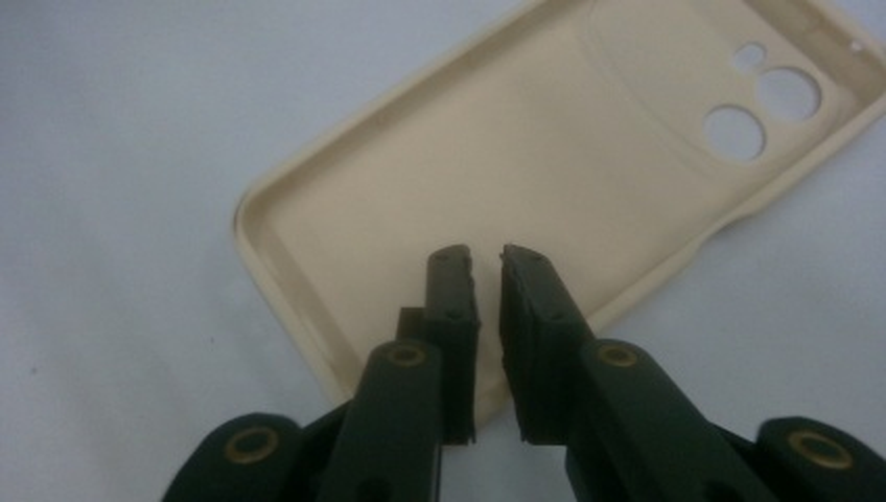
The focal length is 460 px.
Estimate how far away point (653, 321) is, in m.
0.12
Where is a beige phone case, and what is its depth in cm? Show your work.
Location: (540, 149)
Edge pixels: (481, 36), (651, 290)
Size in pixels = sqrt((651 - 481)**2 + (290 - 36)**2) = 306 px
Real size ~ 8.8 cm
Distance = focal length * real size / size in pixels = 460 * 8.8 / 306 = 13.2 cm
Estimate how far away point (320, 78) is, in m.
0.14
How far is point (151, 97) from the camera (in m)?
0.14
